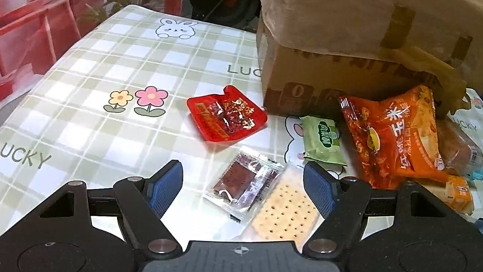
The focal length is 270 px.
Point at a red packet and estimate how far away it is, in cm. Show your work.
Location: (228, 117)
Endpoints: (221, 94), (237, 141)
Span in the image = sqrt((237 - 221)^2 + (141 - 94)^2) = 50 px
Physical span ≈ 6.0 cm
Depth = focal length * physical span / span in the image = 270 * 6.0 / 50 = 32.4 cm
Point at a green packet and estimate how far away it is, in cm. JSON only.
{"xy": [322, 141], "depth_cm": 30.3}
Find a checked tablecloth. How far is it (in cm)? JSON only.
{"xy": [103, 74], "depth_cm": 35.6}
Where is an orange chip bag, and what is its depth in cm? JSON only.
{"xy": [393, 136], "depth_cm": 25.8}
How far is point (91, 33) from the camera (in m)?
0.436
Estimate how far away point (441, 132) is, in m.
0.308
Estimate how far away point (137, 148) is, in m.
0.276
